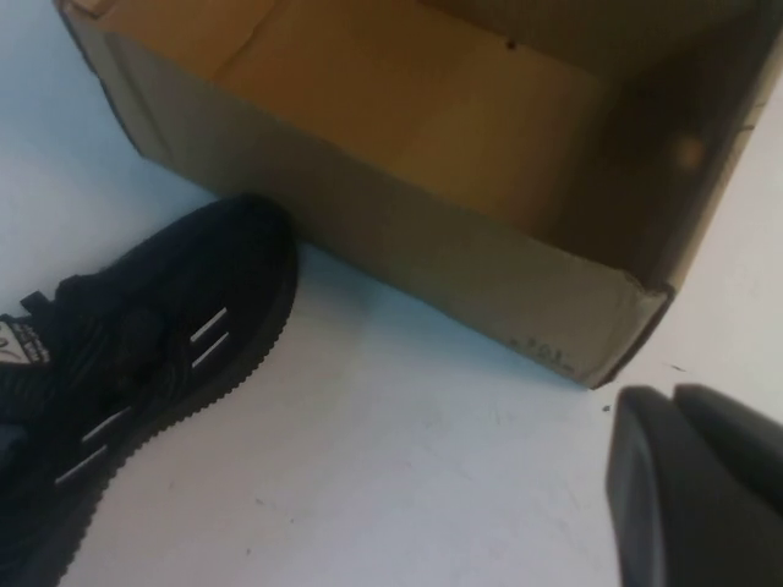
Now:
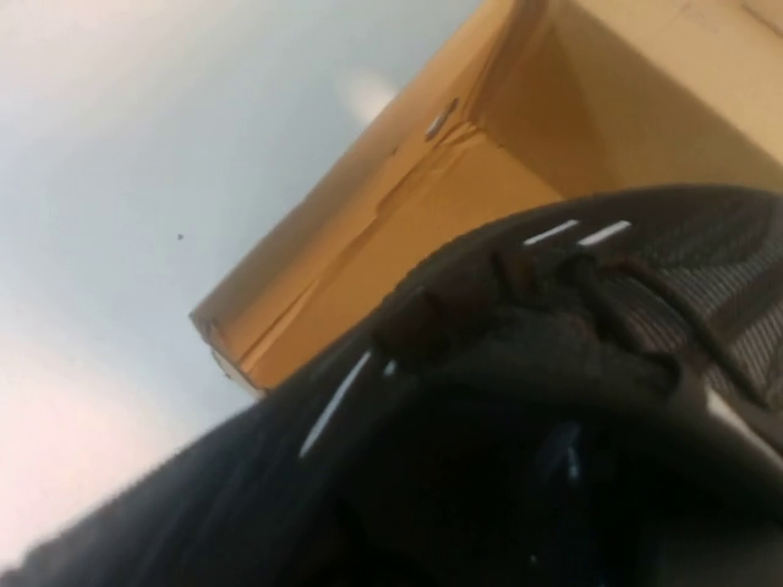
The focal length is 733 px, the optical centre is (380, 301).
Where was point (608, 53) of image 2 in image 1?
out of view
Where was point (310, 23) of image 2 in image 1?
out of view
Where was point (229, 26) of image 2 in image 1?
out of view
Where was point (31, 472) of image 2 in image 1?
out of view
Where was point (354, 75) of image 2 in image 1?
out of view
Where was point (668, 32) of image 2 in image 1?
out of view
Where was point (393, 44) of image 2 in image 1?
out of view
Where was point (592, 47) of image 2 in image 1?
out of view
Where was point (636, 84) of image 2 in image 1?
out of view
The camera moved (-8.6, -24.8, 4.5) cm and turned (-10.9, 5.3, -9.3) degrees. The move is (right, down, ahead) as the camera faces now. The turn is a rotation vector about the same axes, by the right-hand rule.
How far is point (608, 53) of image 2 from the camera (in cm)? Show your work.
Match in image 1: out of view, so can't triangulate
Depth by eye: about 33.2 cm
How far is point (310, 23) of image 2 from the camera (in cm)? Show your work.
Match in image 1: out of view, so can't triangulate
Depth by eye: about 44.4 cm
